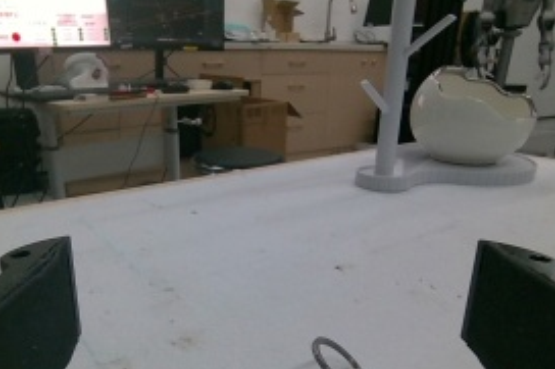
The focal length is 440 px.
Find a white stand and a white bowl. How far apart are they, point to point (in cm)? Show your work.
White stand: pixel (405, 170), depth ~ 50.2 cm
White bowl: pixel (470, 119), depth ~ 48.3 cm
Difference in the image plane ~ 8.4 cm
Depth difference = 50.2 - 48.3 = 1.9 cm
Straight-line distance = sqrt(difference in the image plane**2 + depth difference**2) = sqrt(8.4**2 + 1.9**2) = 8.6 cm
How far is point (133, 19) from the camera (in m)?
1.759
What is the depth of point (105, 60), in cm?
200.7
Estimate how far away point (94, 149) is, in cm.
209.7
